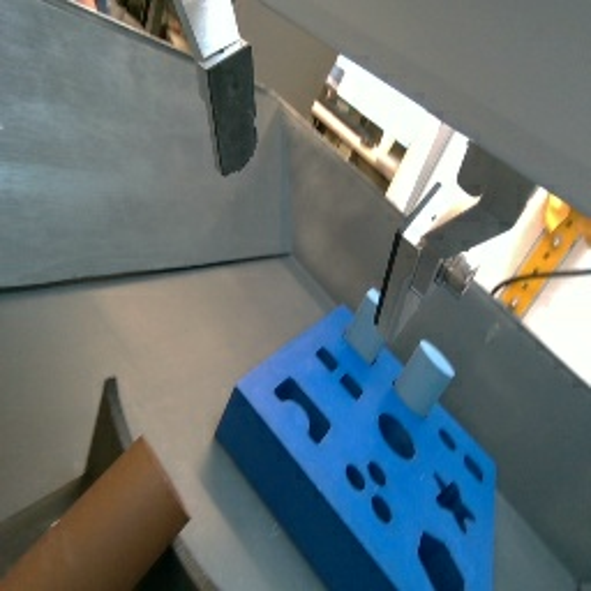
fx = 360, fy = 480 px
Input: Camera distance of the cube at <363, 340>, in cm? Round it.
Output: 42 cm or so.
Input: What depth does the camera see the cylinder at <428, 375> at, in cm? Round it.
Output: Estimated at 38 cm.
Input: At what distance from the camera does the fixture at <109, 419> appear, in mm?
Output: That's 207 mm.
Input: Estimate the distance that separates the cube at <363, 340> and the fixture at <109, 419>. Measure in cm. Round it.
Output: It's about 28 cm.
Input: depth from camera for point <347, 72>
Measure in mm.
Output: About 1989 mm.
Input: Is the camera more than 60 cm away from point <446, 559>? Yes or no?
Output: No
